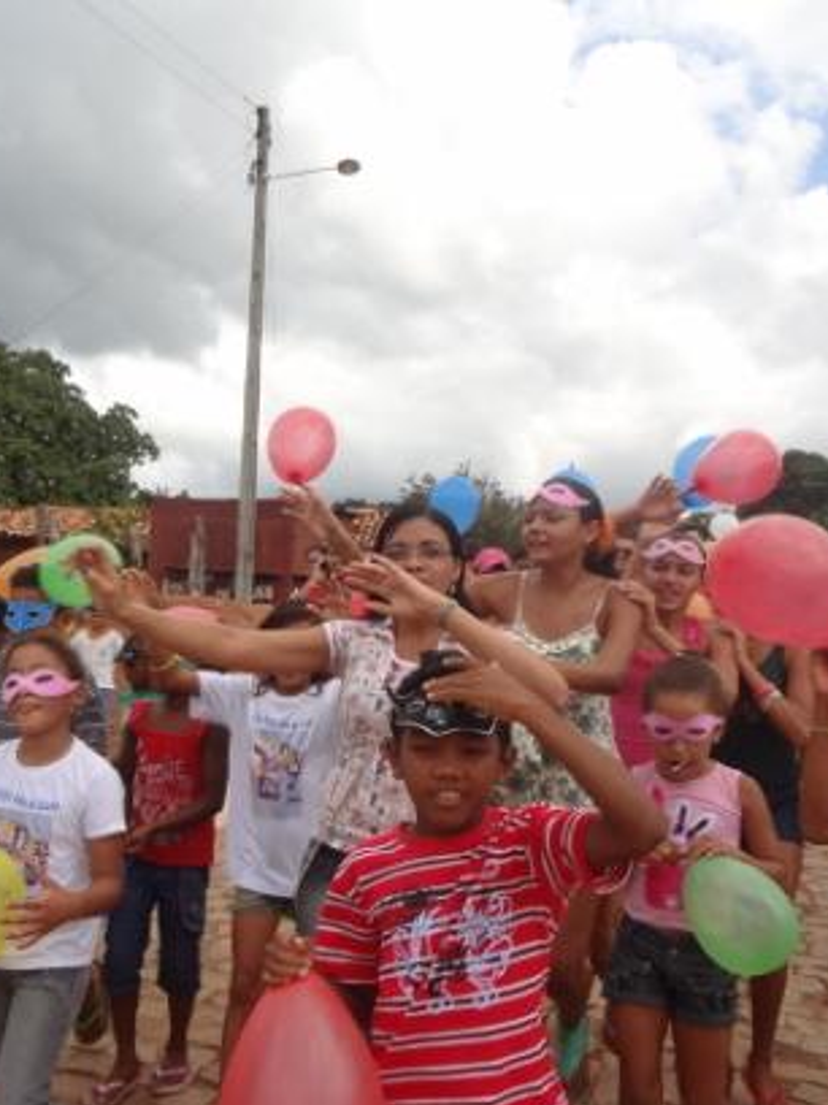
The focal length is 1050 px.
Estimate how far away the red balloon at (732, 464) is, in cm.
403.5
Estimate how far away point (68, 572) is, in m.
3.591
